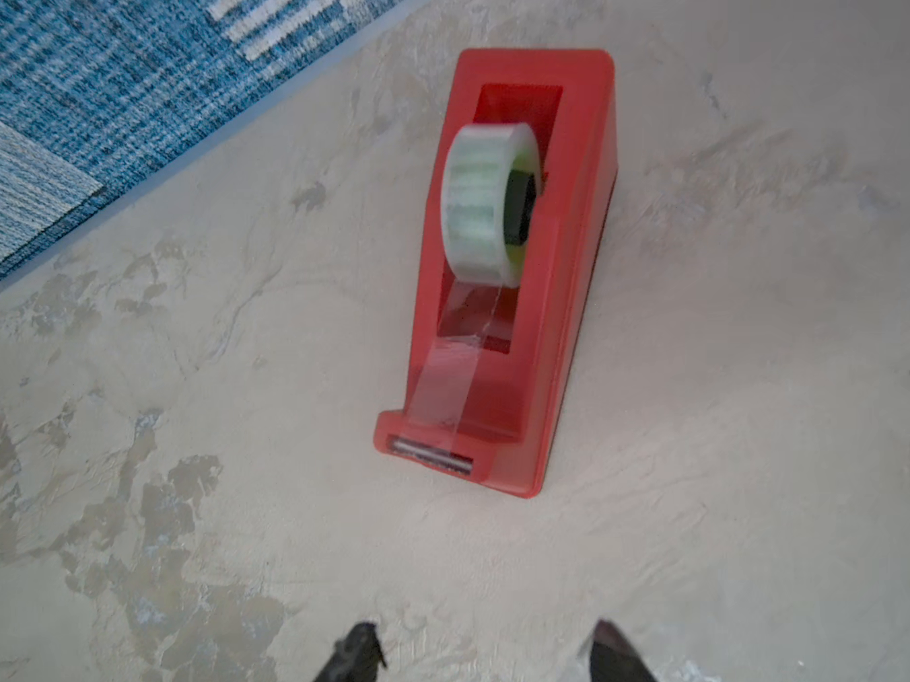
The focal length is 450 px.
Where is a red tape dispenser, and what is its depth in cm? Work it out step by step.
Pixel: (524, 168)
Endpoints: (457, 476), (552, 50)
Size in the image = √((552 - 457)² + (476 - 50)²) = 436 px
Real size ≈ 14.3 cm
Depth = focal length · real size / size in the image = 450 · 14.3 / 436 = 14.8 cm
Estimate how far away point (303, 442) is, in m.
0.245
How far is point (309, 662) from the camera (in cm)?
22.8
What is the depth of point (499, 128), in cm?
15.0
